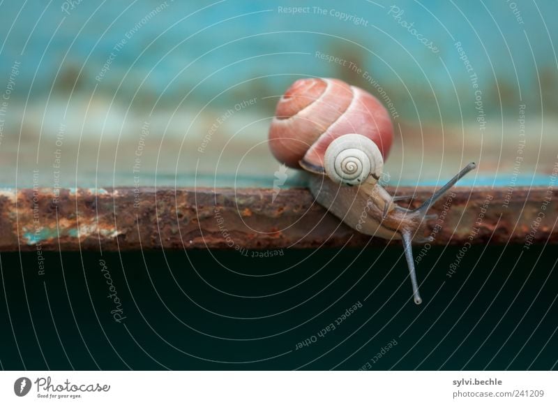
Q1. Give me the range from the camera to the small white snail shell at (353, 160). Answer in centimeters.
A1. Roughly 15.4 cm from the viewpoint.

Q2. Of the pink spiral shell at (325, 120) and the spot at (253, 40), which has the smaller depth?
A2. The pink spiral shell at (325, 120).

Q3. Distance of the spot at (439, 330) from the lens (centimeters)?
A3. 17.2 cm.

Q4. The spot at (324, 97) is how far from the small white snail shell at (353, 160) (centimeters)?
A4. The distance is about 2.0 cm.

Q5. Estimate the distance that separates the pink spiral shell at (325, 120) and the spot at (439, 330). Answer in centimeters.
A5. About 4.2 cm, straight-line.

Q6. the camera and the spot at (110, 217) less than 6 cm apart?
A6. No

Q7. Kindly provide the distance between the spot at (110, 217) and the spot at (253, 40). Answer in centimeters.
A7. About 8.9 cm apart.

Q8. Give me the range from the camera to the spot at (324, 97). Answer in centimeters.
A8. The camera is 17.0 cm from the spot at (324, 97).

